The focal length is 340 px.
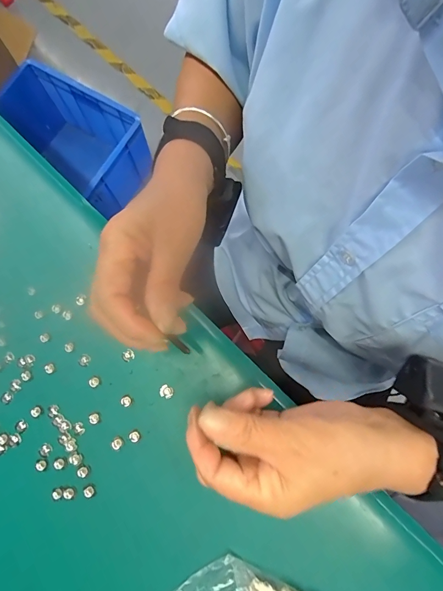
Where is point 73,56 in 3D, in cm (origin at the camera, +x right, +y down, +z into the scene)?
(-55.3, -89.3, 126.1)

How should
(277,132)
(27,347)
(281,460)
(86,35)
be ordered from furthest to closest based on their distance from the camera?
(86,35) → (27,347) → (277,132) → (281,460)

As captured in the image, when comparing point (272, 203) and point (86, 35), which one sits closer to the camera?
point (272, 203)

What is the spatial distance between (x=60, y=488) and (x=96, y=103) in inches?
41.69

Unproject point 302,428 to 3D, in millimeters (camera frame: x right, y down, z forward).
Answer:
(48, 79, 201)

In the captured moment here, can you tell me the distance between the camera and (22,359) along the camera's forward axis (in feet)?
0.946

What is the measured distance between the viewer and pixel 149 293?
203 millimetres

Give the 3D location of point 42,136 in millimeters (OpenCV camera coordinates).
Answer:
(-607, -538, 1138)

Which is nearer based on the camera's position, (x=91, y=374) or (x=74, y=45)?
(x=91, y=374)

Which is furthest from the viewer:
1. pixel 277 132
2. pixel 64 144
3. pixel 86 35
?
pixel 86 35

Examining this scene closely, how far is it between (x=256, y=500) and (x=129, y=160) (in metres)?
0.966

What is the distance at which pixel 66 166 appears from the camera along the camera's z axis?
3.787ft

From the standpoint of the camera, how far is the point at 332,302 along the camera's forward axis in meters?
0.276

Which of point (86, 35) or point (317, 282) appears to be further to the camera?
point (86, 35)

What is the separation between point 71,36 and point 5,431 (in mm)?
1505

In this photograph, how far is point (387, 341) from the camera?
0.263 metres

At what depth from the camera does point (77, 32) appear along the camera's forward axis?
1274 millimetres

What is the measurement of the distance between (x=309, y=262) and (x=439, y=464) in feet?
0.523

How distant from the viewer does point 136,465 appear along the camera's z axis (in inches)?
10.56

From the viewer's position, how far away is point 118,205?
3.320 feet

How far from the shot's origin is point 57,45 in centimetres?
123.3

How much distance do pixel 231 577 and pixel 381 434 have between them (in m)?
0.158

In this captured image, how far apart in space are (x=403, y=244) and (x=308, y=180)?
0.253ft
